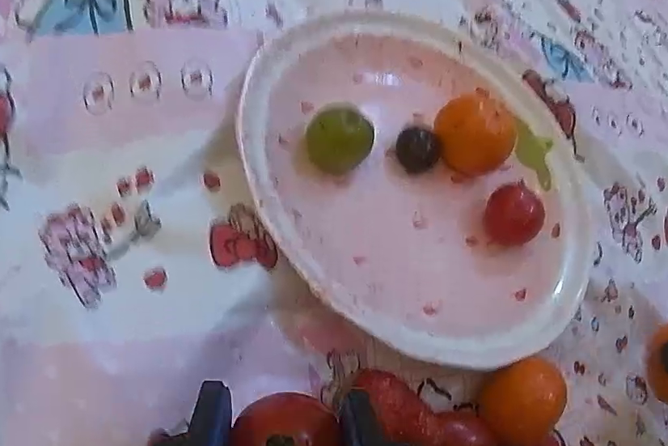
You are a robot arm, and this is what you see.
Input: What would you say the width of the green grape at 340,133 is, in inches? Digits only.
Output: 1.2
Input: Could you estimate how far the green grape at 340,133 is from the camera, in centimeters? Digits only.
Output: 21.3
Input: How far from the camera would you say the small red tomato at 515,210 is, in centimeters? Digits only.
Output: 22.9
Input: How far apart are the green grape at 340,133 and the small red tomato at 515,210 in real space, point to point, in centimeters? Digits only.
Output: 9.7
